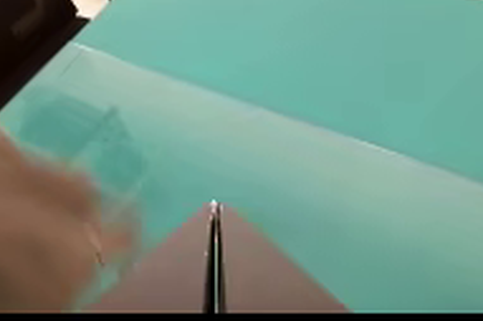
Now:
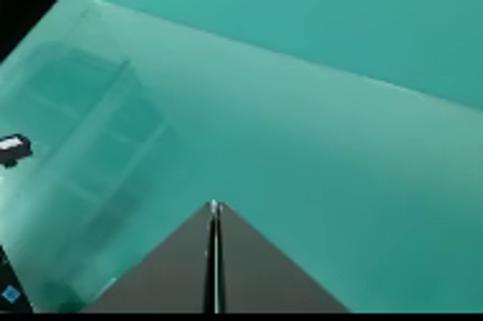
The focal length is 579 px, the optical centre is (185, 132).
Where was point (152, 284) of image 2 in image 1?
on the gripper
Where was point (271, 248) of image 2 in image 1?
on the gripper
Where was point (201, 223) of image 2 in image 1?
on the gripper
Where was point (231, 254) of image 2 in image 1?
on the gripper
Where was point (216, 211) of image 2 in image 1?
on the gripper
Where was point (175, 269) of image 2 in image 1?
on the gripper
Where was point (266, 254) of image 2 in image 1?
on the gripper
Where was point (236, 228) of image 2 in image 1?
on the gripper
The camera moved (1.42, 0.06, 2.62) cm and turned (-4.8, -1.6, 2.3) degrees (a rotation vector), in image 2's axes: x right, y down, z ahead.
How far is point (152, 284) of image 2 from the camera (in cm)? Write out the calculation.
Match in image 1: it moves with the camera, so can't triangulate
Depth by eye ≈ 11.4 cm
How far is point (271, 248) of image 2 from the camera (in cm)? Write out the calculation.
Match in image 1: it moves with the camera, so can't triangulate
Depth by eye ≈ 13.1 cm
